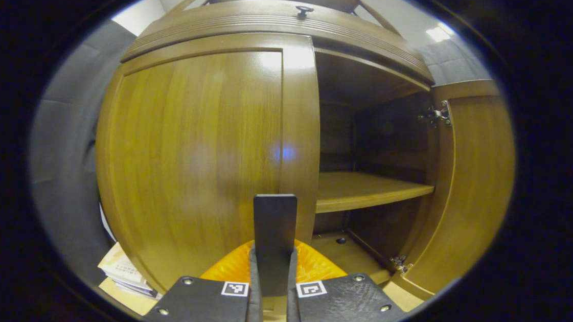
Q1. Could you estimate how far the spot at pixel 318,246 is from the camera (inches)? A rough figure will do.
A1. 11 in.

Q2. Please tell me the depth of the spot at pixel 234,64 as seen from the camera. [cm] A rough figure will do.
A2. 10 cm.

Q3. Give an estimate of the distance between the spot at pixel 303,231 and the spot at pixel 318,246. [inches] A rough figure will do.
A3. 8 in.

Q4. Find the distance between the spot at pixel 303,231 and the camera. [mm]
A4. 123 mm.

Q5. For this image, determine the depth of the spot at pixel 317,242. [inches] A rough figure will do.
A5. 12 in.

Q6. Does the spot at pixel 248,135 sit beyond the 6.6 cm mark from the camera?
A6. Yes.

